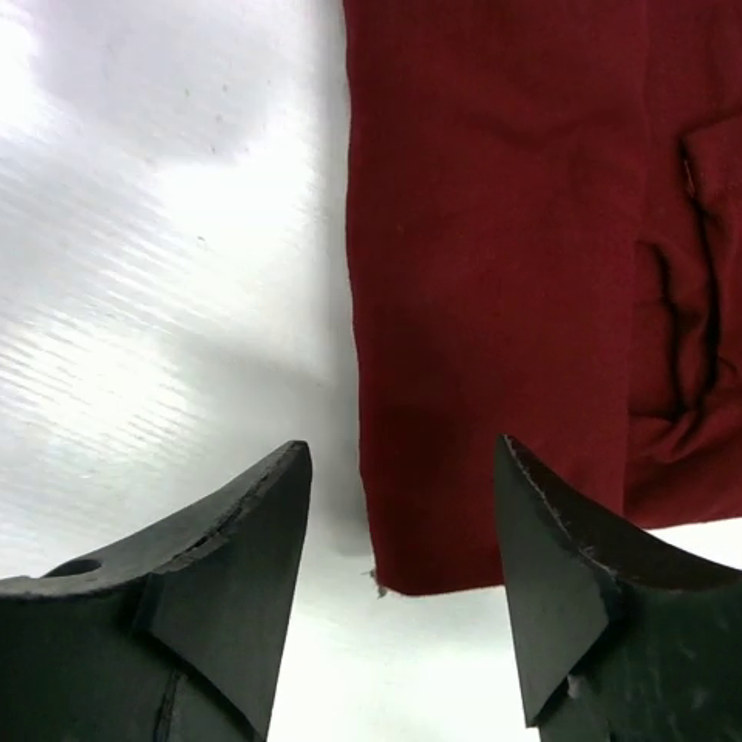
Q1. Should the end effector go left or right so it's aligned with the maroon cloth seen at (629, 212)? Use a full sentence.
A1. The side of the gripper that the maroon cloth is on is the right.

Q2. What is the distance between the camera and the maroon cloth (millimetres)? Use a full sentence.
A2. The maroon cloth sits 177 millimeters from the camera.

